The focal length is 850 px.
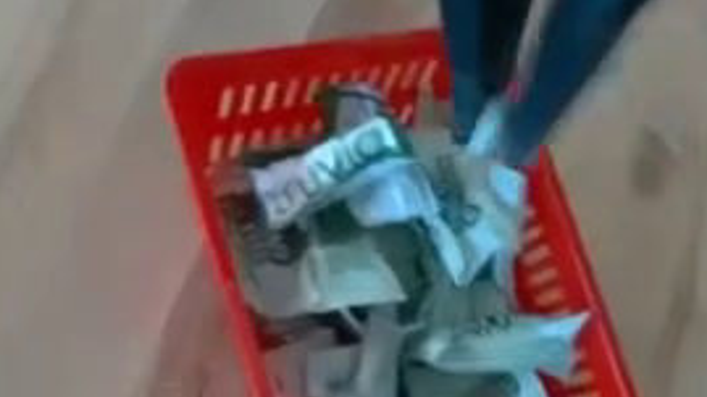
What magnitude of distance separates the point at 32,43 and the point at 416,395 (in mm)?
173

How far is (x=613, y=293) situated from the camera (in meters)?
0.33

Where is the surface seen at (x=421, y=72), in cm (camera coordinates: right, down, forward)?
(2.3, -4.1, 29.0)

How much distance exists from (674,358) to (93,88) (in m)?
0.24

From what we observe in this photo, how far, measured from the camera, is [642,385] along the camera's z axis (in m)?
0.32

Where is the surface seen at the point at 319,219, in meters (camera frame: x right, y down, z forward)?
(-0.010, 0.007, 0.266)

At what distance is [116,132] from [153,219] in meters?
0.03

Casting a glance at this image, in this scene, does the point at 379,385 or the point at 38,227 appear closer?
the point at 379,385

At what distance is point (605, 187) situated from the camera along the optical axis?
0.35 meters

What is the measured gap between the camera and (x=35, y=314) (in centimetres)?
26.3

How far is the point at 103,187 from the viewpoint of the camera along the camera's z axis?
28.5 cm

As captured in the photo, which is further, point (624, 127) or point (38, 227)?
point (624, 127)

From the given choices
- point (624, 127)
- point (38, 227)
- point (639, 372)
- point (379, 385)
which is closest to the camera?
point (379, 385)

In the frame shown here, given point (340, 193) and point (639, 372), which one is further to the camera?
point (639, 372)

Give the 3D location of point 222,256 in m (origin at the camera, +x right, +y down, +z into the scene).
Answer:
(-0.035, 0.016, 0.231)

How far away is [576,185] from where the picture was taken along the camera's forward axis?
34.7 centimetres

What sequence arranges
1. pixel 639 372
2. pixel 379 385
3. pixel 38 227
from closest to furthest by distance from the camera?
pixel 379 385, pixel 38 227, pixel 639 372

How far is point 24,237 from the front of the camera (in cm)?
27.1

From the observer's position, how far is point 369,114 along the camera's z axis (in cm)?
27.4

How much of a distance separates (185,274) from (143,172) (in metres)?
0.04

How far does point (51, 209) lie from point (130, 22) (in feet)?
0.24

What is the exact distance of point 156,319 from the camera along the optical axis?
27.4 centimetres

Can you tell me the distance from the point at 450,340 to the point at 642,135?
0.16m
